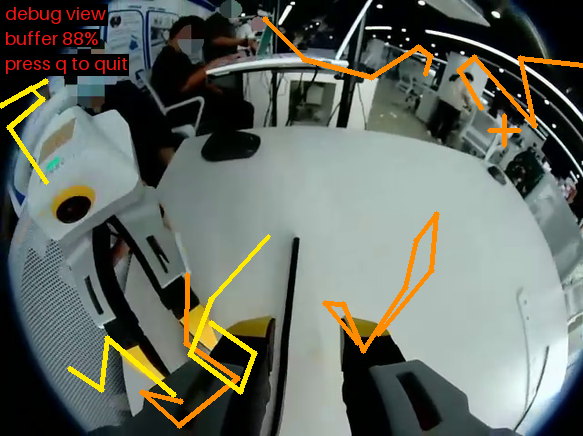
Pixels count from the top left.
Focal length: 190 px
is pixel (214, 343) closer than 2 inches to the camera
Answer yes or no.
No.

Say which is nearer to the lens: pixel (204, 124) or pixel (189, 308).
Pixel (189, 308), by the look of it.

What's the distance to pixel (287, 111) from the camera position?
Close to 58.7 inches.

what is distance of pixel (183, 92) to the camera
Roughly 29.0 inches.

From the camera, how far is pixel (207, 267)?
Pixel (207, 267) sits about 6.9 inches away.

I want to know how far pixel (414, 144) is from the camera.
Estimated at 15.3 inches.

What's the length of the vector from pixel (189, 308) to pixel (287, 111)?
roughly 68.8 inches

